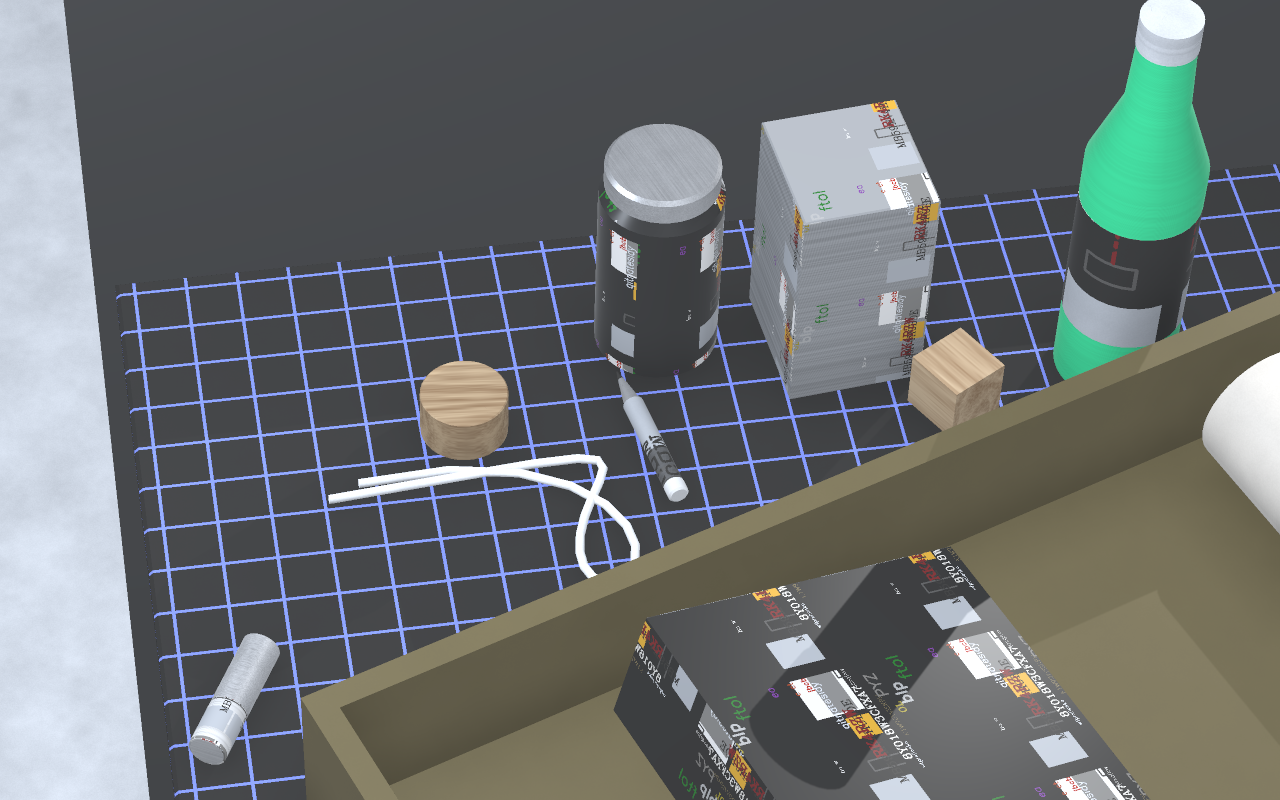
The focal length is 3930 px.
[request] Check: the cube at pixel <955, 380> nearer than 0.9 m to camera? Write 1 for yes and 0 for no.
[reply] 0
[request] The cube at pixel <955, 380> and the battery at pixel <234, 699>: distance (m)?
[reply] 0.39 m
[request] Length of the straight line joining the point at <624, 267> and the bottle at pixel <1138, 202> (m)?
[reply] 0.25 m
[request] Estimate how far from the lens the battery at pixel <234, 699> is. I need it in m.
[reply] 1.79 m
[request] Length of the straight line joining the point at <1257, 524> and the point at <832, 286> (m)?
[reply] 0.24 m
